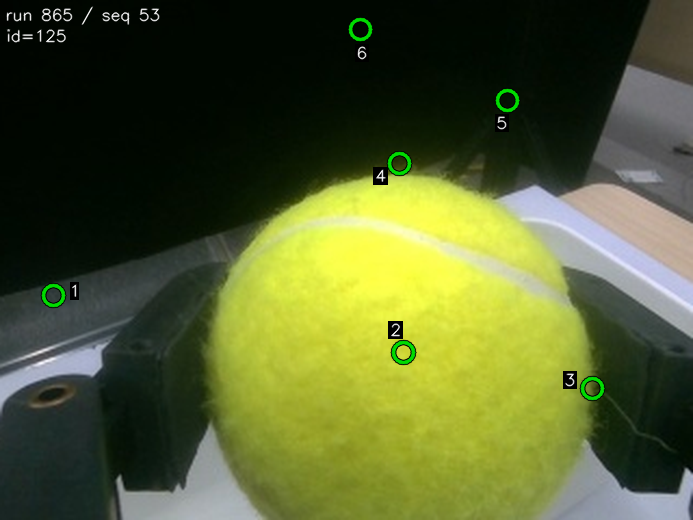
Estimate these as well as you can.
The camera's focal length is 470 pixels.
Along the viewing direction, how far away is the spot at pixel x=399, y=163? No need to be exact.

135 cm

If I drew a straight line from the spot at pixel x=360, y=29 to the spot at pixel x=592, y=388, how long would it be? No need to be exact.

110 cm

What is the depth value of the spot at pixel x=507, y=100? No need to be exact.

133 cm

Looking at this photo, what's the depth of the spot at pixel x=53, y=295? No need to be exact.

126 cm

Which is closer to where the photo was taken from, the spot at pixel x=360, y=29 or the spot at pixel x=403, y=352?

the spot at pixel x=403, y=352

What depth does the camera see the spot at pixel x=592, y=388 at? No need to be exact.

8 cm

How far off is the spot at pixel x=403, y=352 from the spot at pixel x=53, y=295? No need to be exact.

144 cm

